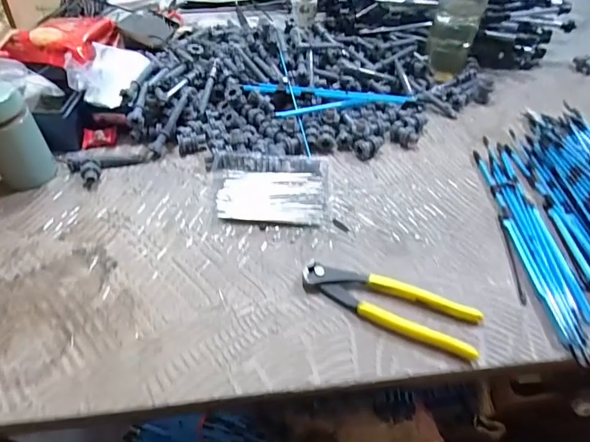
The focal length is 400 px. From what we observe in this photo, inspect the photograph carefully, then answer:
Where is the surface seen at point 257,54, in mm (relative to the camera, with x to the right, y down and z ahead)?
(-58, -254, 604)

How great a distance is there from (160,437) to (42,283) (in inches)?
20.30

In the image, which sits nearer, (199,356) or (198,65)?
(199,356)

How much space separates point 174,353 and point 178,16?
73.2 centimetres

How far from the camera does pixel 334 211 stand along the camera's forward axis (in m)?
0.473

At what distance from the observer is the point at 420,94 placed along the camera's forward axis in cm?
60.1

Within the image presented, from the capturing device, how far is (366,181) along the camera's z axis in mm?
510

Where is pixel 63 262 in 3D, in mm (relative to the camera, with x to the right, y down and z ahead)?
(-248, 44, 411)

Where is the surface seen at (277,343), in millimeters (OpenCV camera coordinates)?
(-17, 112, 364)

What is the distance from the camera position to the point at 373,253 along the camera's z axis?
436mm

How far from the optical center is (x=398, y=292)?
0.395m

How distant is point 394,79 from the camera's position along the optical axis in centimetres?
61.5

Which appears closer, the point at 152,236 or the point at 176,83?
the point at 152,236

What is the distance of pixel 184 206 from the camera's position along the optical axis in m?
0.475

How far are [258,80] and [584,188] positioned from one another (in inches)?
16.78

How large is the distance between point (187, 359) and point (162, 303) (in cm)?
6.5

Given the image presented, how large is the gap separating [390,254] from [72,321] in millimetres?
328

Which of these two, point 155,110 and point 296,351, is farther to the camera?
point 155,110

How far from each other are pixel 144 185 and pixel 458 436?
0.848 meters

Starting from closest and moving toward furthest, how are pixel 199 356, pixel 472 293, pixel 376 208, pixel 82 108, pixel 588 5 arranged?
pixel 199 356, pixel 472 293, pixel 376 208, pixel 82 108, pixel 588 5

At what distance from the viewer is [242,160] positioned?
504 mm

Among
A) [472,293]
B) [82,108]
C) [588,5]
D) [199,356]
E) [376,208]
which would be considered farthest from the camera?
[588,5]

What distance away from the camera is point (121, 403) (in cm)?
32.1
